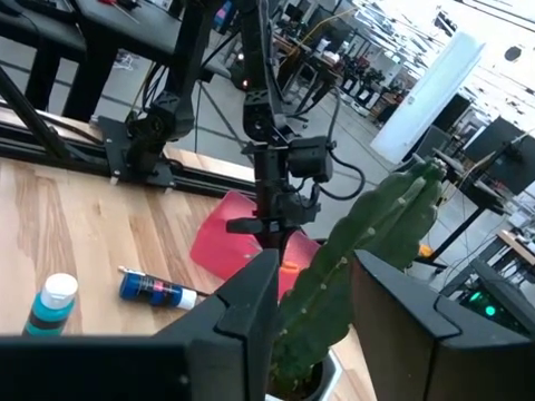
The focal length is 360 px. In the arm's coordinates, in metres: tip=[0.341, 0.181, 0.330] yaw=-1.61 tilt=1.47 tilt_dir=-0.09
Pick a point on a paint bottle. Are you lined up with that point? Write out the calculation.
Paint bottle: pixel (54, 302)
Where the gripper would land, going straight down: below the picture
Error right in the picture ~ -0.110 m
Error up in the picture ~ 0.168 m
Picture right, in the arm's axes = (cos(yaw), sin(yaw)) = (cos(-1.61), sin(-1.61)) = (-0.039, -0.999)
Picture up, in the arm's axes = (-sin(yaw), cos(yaw)) = (0.999, -0.039)
Move = error right * picture right + error up * picture up = -0.110 * (-0.039, -0.999) + 0.168 * (0.999, -0.039) = (0.172, 0.103) m
Goal = tip + move = (0.341, 0.181) + (0.172, 0.103) = (0.513, 0.284) m
Length of the move = sqrt(0.172**2 + 0.103**2) = 0.200 m
Lined up (within 0.02 m)? 0.200 >= 0.02, so no
